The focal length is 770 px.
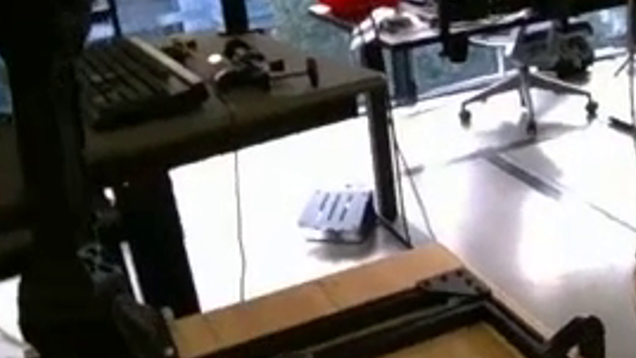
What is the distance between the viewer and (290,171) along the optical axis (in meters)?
3.515

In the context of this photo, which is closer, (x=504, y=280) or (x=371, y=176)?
(x=504, y=280)

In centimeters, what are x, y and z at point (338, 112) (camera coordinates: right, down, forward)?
(3.3, -9.6, 115.1)

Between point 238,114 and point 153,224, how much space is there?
0.623ft

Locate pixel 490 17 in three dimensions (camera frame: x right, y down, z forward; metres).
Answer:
(0.538, -0.500, 2.399)

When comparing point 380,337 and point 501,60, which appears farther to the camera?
point 501,60

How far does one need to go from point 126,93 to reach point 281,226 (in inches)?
74.37

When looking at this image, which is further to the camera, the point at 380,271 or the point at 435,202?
the point at 435,202

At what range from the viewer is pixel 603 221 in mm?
2739

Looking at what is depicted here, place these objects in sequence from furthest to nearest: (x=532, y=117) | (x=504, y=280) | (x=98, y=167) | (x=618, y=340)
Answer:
(x=532, y=117), (x=504, y=280), (x=618, y=340), (x=98, y=167)

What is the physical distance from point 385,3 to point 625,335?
1378mm

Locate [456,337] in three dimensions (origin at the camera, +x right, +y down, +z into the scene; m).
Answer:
(0.142, 0.162, 0.766)

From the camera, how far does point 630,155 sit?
3247 mm

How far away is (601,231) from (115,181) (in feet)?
6.825

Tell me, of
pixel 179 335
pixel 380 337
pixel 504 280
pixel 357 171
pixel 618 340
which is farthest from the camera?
pixel 357 171

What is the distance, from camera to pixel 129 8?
142.18 inches

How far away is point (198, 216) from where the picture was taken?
3.180m

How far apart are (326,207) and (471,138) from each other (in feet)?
3.265

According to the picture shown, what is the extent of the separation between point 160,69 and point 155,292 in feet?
1.127

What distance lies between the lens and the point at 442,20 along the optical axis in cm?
235.6

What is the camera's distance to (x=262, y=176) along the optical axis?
3500 mm

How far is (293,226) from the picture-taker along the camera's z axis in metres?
2.982

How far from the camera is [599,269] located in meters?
2.433
